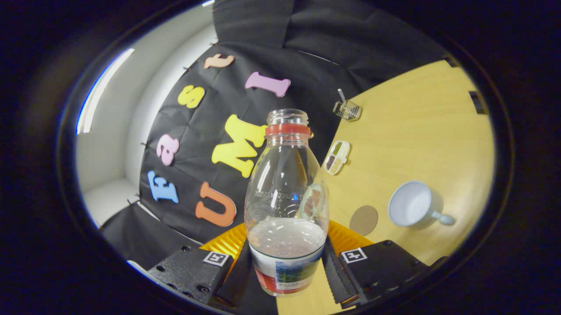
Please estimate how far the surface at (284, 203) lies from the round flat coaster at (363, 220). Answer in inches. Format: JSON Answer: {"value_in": 11.9}
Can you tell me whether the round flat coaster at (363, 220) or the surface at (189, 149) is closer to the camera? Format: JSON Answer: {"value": "round flat coaster at (363, 220)"}
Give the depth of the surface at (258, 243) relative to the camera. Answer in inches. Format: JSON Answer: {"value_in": 3.0}
